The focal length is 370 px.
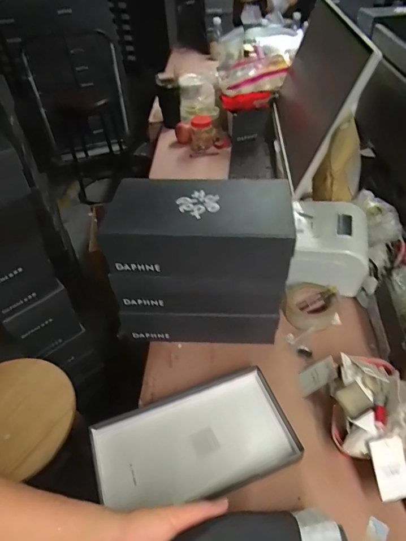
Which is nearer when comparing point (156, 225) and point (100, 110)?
point (156, 225)

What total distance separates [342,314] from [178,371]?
36.3cm

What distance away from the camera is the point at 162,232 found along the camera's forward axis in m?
0.548

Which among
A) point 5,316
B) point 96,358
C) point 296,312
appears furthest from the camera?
point 96,358

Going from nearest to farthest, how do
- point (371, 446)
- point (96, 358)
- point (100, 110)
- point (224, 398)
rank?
1. point (371, 446)
2. point (224, 398)
3. point (96, 358)
4. point (100, 110)

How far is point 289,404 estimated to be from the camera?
66.2cm

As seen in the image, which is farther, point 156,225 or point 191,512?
point 156,225

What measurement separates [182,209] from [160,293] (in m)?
0.157

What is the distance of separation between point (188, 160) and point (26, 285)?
0.763m

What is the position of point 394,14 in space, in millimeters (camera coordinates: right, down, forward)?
(799, -1068, 1541)

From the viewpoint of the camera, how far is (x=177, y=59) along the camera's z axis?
228.5 cm

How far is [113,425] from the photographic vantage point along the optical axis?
24.04 inches

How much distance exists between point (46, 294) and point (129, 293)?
342 millimetres

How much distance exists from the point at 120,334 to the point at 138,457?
58.7cm

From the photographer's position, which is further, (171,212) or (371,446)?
(171,212)

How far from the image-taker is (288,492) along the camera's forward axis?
547 mm

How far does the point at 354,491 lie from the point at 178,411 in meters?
0.291

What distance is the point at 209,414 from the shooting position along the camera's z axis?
633 mm

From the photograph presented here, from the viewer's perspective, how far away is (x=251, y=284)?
2.054 feet

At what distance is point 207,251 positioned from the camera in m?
0.575

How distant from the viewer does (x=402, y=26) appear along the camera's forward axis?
160.1cm

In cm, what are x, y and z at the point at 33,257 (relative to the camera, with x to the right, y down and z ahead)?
(-37.9, -3.0, 82.6)

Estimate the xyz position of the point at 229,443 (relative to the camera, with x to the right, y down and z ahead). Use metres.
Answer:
(0.044, 0.281, 0.599)
